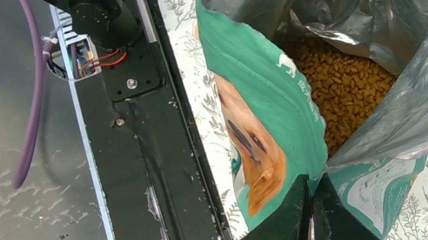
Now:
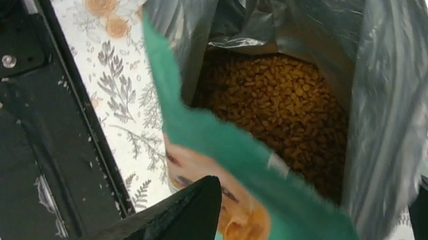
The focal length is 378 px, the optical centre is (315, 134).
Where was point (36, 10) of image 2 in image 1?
[155, 39]
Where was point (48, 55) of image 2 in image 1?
[162, 78]
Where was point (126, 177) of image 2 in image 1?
[222, 192]
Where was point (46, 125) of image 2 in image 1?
[157, 140]
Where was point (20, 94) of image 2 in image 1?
[138, 112]
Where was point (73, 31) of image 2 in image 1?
[183, 57]
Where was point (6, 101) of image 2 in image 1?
[127, 118]
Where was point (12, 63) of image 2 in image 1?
[134, 86]
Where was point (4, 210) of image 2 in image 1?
[120, 215]
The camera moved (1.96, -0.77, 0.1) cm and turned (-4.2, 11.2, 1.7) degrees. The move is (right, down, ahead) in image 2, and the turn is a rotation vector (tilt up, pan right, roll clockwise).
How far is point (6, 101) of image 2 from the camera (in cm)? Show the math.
Same point in image 1: (127, 118)
Lens distortion: too large to triangulate
Depth ≈ 43.6 cm
